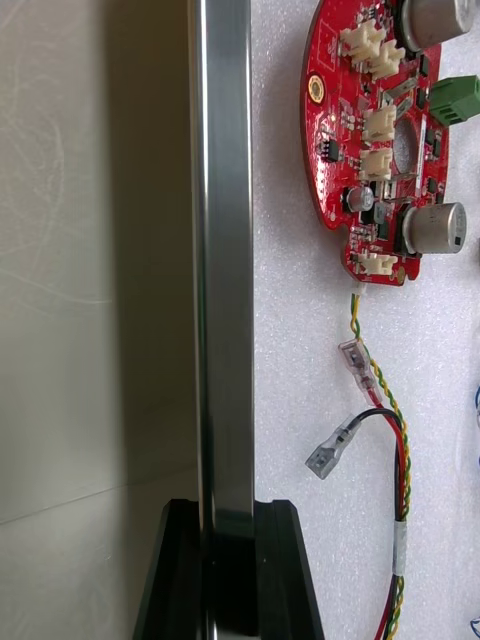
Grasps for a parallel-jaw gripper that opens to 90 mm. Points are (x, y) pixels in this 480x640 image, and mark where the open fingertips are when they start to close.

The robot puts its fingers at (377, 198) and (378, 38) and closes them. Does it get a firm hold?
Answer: No

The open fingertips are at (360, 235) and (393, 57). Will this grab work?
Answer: No

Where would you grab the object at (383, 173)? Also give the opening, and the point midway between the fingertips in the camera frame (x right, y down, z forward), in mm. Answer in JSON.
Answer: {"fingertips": [[346, 128], [398, 160]], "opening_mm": 29, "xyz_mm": [47, -58, 130]}

